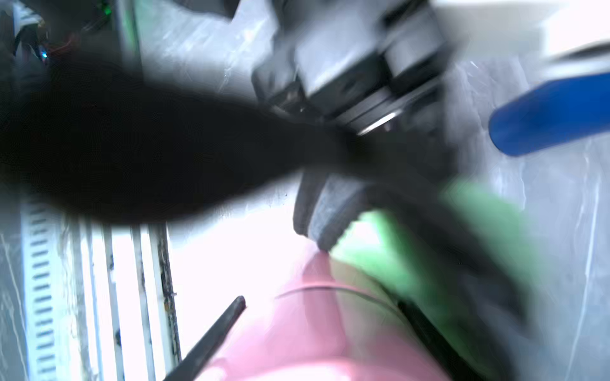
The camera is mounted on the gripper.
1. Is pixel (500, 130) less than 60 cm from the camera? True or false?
true
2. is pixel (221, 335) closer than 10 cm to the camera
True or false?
true
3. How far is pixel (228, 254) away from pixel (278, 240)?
5.8 cm
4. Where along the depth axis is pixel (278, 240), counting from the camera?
24.4 cm
